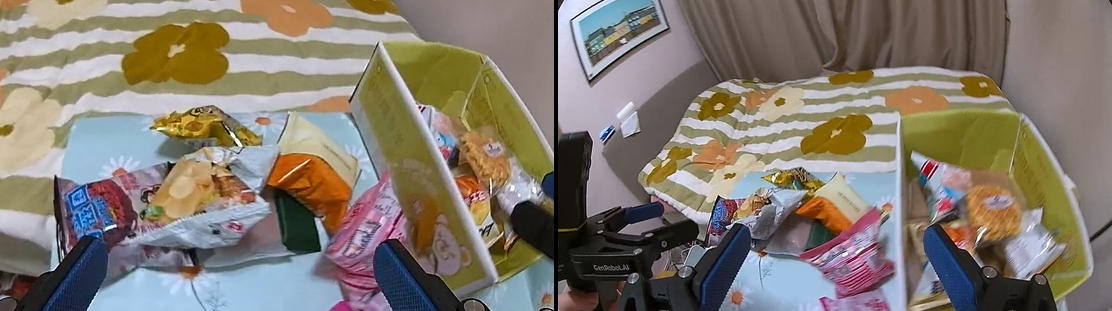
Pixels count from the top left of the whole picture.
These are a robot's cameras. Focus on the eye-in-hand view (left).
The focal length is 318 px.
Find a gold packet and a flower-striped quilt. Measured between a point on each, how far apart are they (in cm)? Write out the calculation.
Gold packet: at (202, 125), depth: about 33.7 cm
Flower-striped quilt: at (86, 40), depth: about 73.7 cm
Difference across the image: about 45.9 cm
Depth difference = 73.7 - 33.7 = 40.0 cm
Total distance = sqrt(difference across the image^2 + depth difference^2) = sqrt(45.9^2 + 40.0^2) = 60.9 cm
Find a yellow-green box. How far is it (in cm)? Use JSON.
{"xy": [421, 164], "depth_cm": 29.7}
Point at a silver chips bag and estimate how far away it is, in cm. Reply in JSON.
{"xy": [189, 200], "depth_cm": 24.5}
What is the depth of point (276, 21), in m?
0.885
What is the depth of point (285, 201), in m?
0.336
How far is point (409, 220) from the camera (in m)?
0.323
